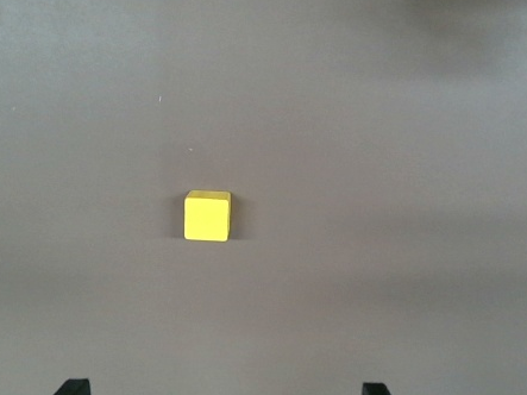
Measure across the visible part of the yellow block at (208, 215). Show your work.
Physical size ≈ 5.1 cm
Opposite edges: (184, 215), (230, 215)
Size in the image = 230 − 184 = 46 px
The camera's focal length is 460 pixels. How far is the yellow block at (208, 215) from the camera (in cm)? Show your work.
Depth = focal length × physical size ÷ size in the image = 460 × 5.1 ÷ 46 = 51.0 cm
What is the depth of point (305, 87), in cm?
53.6
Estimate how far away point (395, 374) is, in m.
0.639
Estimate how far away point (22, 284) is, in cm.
60.0
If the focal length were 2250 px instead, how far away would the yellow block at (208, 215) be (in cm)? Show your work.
Depth = focal length × physical size ÷ size in the image = 2250 × 5.1 ÷ 46 = 249.5 cm
